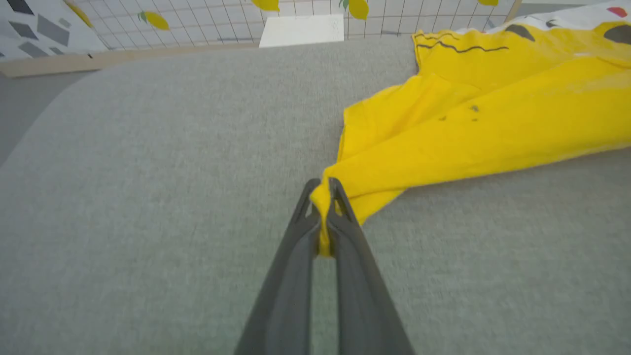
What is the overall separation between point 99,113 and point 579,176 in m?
0.358

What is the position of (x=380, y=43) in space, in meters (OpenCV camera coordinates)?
(0.063, -0.117, 0.225)

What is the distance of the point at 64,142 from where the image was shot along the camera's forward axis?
0.195 meters

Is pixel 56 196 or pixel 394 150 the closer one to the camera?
pixel 394 150

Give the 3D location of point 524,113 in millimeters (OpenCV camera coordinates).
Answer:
(123, -32, 136)

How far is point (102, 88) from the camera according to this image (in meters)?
0.232

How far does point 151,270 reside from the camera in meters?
0.128

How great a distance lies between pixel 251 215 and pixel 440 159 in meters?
0.109

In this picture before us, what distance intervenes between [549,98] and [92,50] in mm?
1121

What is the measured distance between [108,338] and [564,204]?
24.9 centimetres

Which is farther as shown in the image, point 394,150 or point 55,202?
point 55,202

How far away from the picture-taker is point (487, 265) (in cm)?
11.3

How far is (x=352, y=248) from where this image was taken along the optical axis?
0.225 ft

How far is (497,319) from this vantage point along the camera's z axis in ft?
0.333

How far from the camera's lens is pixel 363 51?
0.718 feet

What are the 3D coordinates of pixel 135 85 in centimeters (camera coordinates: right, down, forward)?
(-17.1, -7.9, 22.5)

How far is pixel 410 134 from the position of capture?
0.131 metres

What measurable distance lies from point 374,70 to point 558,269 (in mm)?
173

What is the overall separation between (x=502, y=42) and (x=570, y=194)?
135mm

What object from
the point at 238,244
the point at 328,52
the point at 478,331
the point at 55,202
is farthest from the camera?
the point at 328,52

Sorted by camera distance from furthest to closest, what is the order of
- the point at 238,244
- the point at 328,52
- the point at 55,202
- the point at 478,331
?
the point at 328,52
the point at 55,202
the point at 238,244
the point at 478,331

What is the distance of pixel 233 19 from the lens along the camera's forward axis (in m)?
0.672

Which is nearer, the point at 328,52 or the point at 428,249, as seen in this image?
the point at 428,249
